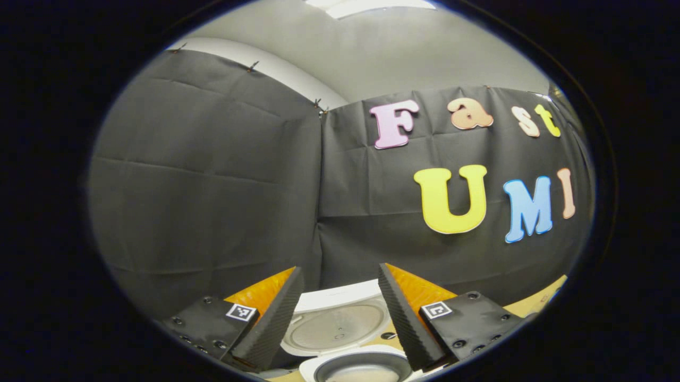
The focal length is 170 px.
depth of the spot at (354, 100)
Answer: 2.633m, roughly.
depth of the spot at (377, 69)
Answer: 1.787m, roughly.
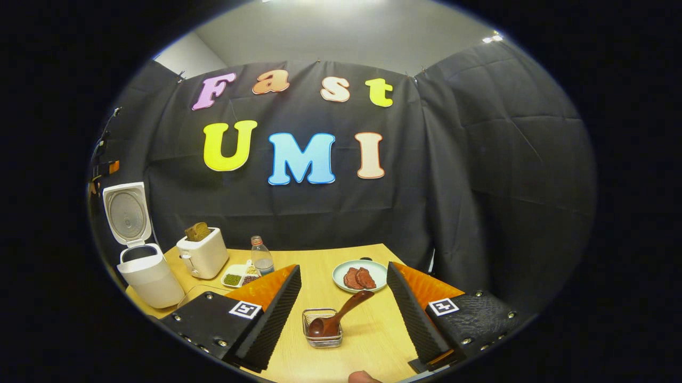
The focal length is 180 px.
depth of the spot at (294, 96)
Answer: 0.823m, roughly.
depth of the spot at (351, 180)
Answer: 0.904m, roughly.
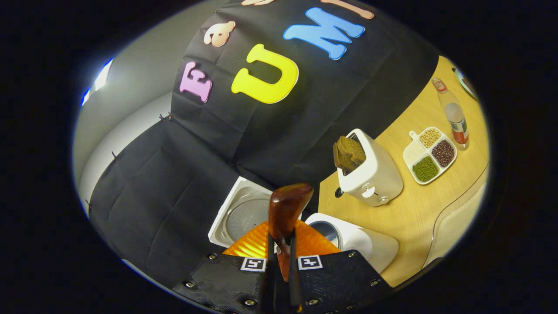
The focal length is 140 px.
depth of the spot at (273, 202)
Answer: 0.086m, roughly.
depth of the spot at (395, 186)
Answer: 0.269m, roughly.
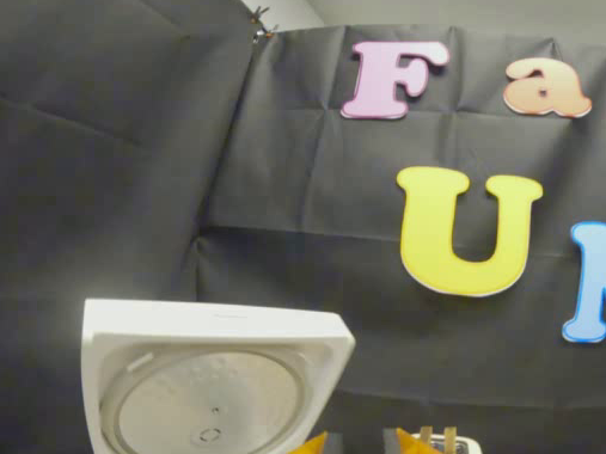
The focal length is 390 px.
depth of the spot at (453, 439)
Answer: 0.429m, roughly.
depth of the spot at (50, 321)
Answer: 0.629m, roughly.
